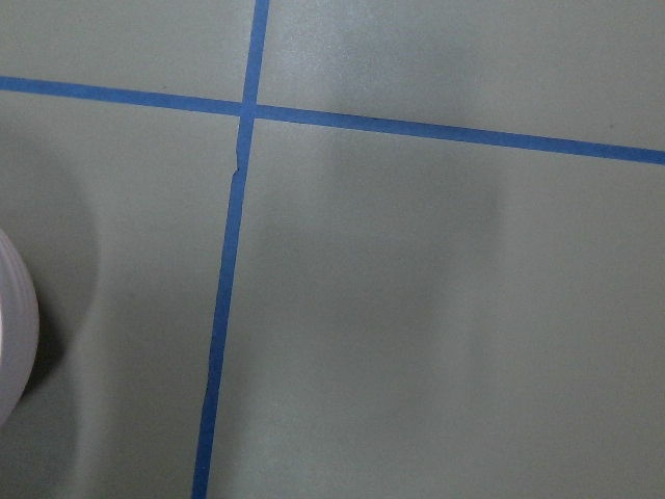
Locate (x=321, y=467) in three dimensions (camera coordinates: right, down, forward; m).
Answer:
(-0.008, 0.148, 0.324)

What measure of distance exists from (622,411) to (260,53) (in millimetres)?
357

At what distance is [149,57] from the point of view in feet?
1.120

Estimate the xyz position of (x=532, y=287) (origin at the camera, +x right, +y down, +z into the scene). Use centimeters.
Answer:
(13.9, 2.8, 33.7)

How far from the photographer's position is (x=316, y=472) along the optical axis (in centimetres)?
32.4

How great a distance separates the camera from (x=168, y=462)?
32.2cm

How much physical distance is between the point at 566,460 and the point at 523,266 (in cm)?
13.5

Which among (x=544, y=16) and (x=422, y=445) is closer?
(x=422, y=445)

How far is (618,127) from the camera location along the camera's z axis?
346 mm

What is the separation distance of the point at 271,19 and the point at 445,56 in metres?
0.128

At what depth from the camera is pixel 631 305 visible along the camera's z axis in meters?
0.337

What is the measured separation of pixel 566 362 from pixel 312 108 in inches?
9.90

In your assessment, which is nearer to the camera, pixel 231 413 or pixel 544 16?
pixel 231 413

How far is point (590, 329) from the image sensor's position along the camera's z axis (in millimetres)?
335

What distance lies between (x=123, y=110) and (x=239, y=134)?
3.29 inches

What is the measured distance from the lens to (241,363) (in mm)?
328

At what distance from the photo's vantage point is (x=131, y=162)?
33.6 centimetres

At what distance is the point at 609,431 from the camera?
0.331 m

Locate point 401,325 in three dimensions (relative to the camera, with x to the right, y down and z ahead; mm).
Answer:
(47, 54, 332)

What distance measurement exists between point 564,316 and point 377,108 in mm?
197
